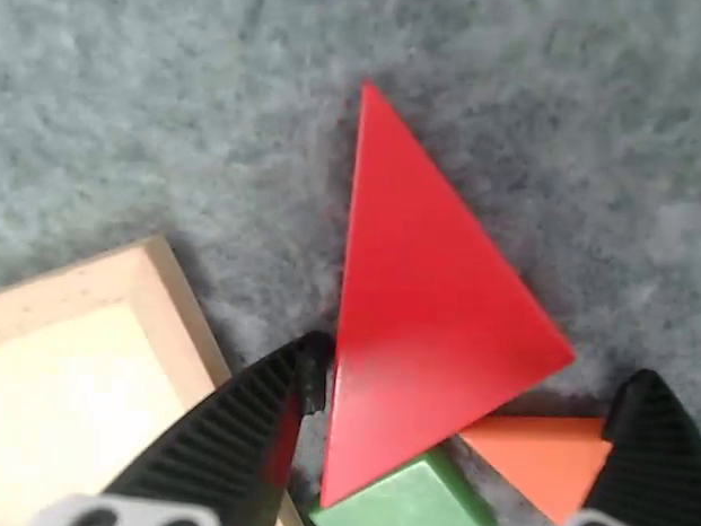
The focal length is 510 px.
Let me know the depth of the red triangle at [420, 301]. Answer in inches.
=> around 4 in
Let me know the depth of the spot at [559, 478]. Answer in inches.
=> around 4 in
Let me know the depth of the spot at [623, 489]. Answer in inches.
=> around 3 in
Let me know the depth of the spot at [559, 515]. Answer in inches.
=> around 4 in
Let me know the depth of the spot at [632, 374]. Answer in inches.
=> around 4 in
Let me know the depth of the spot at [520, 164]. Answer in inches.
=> around 4 in
